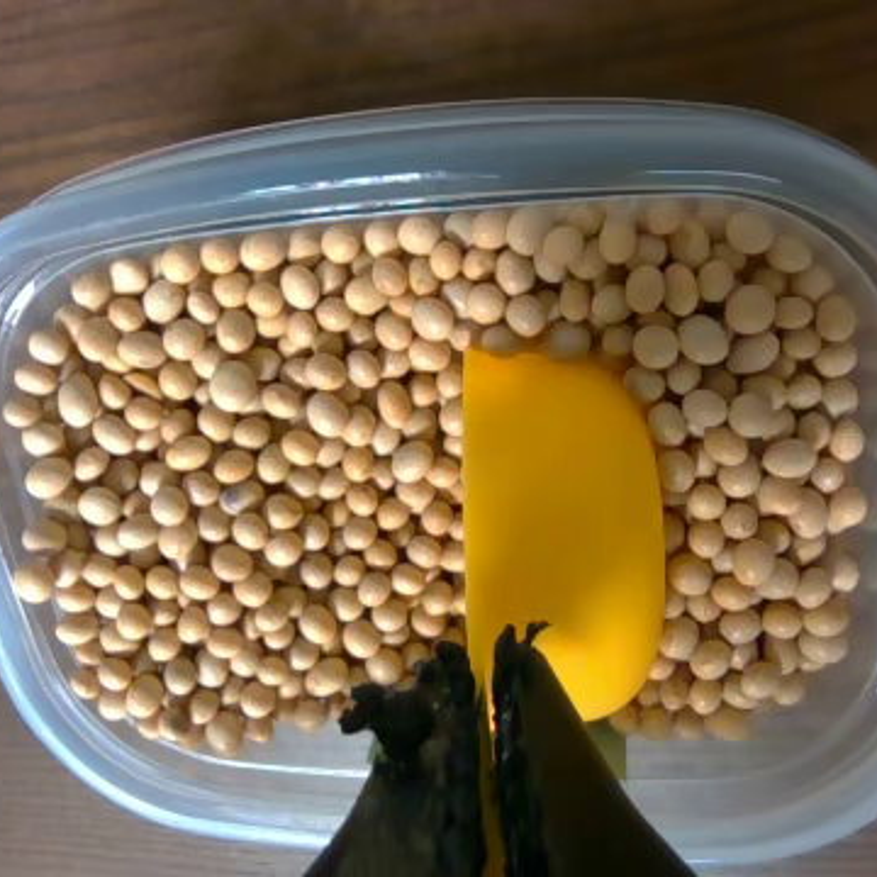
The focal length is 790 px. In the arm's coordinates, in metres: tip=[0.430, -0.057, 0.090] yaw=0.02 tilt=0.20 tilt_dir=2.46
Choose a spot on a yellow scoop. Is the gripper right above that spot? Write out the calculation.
Yellow scoop: pixel (563, 532)
Spot straight below the gripper: (486, 626)
Gap right in the image ≈ 0.010 m
Gap up in the image ≈ 0.014 m
Image right, in the arm's axes = (cos(yaw), sin(yaw)) = (cos(0.02), sin(0.02)) = (1.000, 0.020)
Image up, in the arm's axes = (-sin(yaw), cos(yaw)) = (-0.020, 1.000)
Move = gap right × image right + gap up × image up = 0.010 × (1.000, 0.020) + 0.014 × (-0.020, 1.000) = (0.010, 0.014) m
Target = tip + move = (0.430, -0.057) + (0.010, 0.014) = (0.440, -0.043) m
Distance to move = √(0.010² + 0.014²) = 0.017 m
Lined up (within 0.02 m)? 0.017 < 0.02, so yes
